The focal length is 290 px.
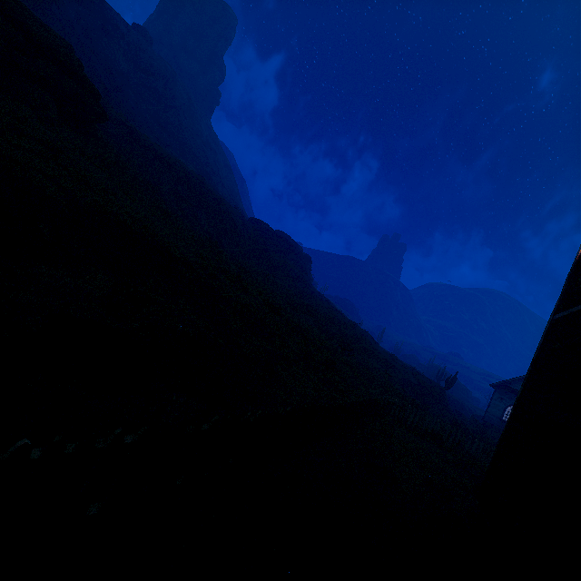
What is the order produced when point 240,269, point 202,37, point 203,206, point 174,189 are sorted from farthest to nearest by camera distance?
point 202,37 > point 203,206 > point 174,189 > point 240,269

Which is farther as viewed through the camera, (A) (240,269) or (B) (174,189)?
(B) (174,189)

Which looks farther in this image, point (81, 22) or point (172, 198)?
point (81, 22)

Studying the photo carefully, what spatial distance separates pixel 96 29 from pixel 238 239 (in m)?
28.5

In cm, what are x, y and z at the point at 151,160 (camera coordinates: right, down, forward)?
(-1202, -1124, 2506)

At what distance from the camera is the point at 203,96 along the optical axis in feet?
205

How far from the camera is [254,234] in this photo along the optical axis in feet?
128

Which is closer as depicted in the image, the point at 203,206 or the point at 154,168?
the point at 154,168

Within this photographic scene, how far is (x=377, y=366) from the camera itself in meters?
22.6

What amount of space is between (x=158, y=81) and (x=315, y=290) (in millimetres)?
39276

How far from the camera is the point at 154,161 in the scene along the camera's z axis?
25594mm

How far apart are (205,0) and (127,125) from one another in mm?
56967

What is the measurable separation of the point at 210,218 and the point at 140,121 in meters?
18.9

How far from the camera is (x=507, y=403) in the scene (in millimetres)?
32906

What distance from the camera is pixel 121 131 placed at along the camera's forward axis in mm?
24141

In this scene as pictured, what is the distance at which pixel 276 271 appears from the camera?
34688mm

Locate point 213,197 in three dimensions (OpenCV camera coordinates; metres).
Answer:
(-8.73, -10.59, 33.06)

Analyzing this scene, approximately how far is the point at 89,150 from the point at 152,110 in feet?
118

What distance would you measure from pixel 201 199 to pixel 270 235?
15.8 meters

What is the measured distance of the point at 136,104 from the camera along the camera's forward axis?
37594mm

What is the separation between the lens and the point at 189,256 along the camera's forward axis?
11609mm

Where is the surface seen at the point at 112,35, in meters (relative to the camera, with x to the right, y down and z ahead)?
(-21.30, -30.41, 34.69)

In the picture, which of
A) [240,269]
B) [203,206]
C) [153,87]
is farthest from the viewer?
[153,87]
